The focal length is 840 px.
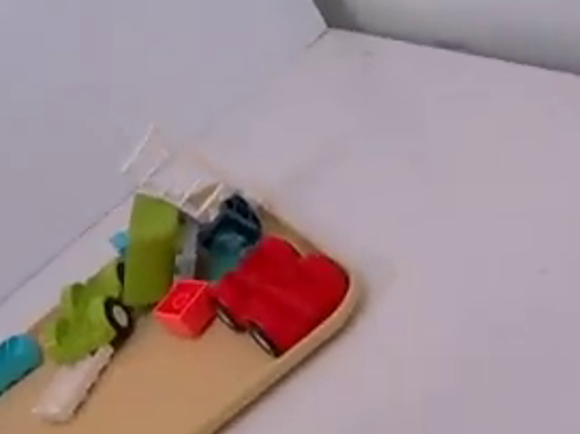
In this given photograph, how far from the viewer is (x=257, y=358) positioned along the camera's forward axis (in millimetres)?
497

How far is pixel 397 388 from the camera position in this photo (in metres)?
0.420

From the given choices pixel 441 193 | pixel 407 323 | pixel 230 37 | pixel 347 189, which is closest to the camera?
pixel 407 323

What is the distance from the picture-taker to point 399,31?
80.2 cm

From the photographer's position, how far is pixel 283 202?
0.639m

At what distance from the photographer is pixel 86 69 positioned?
2.501 ft

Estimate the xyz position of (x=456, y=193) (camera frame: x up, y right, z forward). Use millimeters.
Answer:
(13, 101, 527)

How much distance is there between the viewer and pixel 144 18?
0.776 metres

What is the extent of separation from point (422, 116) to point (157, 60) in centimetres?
28.4

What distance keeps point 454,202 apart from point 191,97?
14.47 inches

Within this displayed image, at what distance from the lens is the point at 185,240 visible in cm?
59.3

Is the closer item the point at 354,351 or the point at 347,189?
the point at 354,351

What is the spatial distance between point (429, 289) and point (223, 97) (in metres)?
0.420

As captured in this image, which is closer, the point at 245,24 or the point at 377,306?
the point at 377,306

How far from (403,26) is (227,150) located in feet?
0.634

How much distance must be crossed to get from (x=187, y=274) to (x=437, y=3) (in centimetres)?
31.2

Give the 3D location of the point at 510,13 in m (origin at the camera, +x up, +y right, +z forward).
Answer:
(0.143, 0.156, 0.628)

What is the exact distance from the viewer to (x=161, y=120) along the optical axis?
0.808 meters

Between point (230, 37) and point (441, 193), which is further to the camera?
point (230, 37)

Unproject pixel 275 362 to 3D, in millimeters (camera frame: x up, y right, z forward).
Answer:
(-81, -9, 466)

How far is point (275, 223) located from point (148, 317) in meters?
0.115

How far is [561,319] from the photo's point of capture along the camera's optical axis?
1.316ft

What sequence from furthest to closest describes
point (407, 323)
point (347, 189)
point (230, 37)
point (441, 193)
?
1. point (230, 37)
2. point (347, 189)
3. point (441, 193)
4. point (407, 323)
